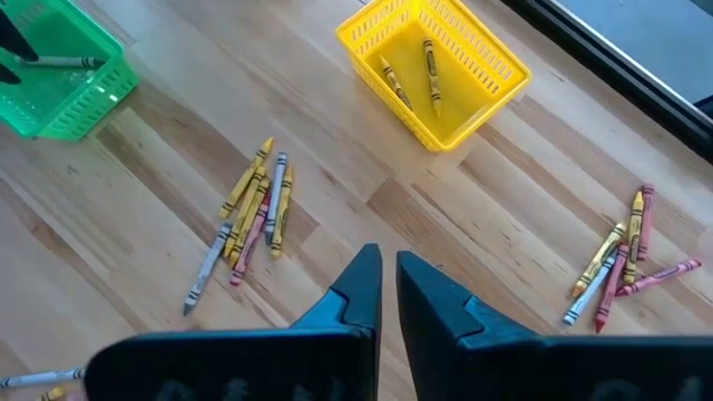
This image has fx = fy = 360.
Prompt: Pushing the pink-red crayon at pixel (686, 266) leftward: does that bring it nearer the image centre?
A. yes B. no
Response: A.

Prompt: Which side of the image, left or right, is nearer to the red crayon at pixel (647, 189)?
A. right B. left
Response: A.

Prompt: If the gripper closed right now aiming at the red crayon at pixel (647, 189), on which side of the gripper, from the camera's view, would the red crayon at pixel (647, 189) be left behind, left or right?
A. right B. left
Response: A.

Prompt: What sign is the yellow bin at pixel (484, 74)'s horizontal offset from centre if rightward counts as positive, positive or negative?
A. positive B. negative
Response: A.

